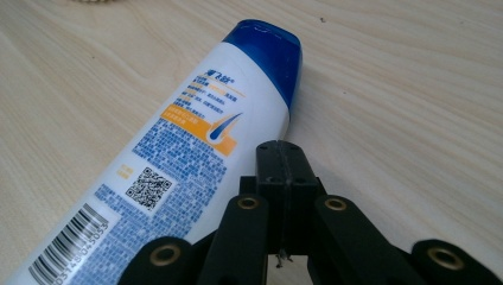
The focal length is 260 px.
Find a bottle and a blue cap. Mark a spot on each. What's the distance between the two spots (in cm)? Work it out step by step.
Bottle: pixel (158, 196), depth ≈ 9.4 cm
Blue cap: pixel (269, 44), depth ≈ 12.4 cm
Offset across the image ≈ 7.9 cm
Depth offset = 12.4 - 9.4 = 3.0 cm
Distance = √(offset across the image² + depth offset²) = √(7.9² + 3.0²) = 8.5 cm
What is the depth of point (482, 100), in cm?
13.9
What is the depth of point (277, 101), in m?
0.12
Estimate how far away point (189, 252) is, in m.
0.06
